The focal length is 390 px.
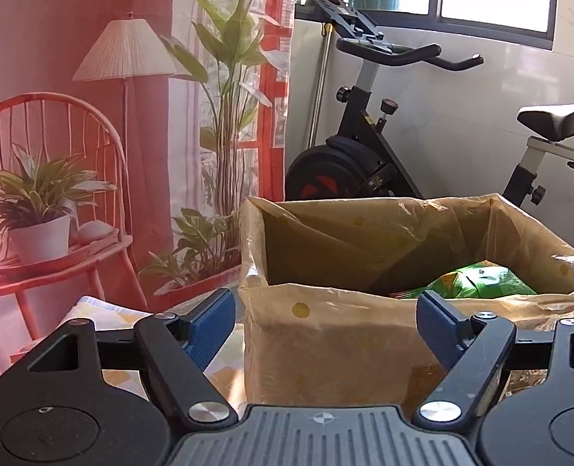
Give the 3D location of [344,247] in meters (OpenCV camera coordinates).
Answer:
(0.061, 0.016, 0.413)

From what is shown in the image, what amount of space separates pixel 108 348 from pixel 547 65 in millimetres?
1313

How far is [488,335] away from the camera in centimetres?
8.5

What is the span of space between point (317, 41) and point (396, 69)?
358 mm

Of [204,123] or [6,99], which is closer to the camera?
[6,99]

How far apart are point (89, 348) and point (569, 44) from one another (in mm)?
1328

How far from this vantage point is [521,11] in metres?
1.03

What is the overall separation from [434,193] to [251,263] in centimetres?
125.4

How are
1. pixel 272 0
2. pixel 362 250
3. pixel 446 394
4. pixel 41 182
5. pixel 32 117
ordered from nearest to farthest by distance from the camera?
pixel 446 394 → pixel 362 250 → pixel 32 117 → pixel 41 182 → pixel 272 0

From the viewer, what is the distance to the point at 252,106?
3.198 feet

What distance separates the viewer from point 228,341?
51.4 cm

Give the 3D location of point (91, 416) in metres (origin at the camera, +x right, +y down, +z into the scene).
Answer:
(-0.036, 0.033, 0.059)

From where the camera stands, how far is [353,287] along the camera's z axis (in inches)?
16.90

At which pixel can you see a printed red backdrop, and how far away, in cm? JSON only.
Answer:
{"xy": [42, 85], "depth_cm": 57.2}

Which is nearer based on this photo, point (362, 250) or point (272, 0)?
point (362, 250)

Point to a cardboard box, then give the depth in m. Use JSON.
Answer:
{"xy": [331, 352], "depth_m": 0.242}

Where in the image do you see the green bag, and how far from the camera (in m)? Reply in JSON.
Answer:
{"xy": [479, 281], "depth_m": 0.312}

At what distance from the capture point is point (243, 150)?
1.01 meters

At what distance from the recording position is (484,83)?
110.2cm

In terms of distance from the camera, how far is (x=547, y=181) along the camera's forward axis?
1033mm
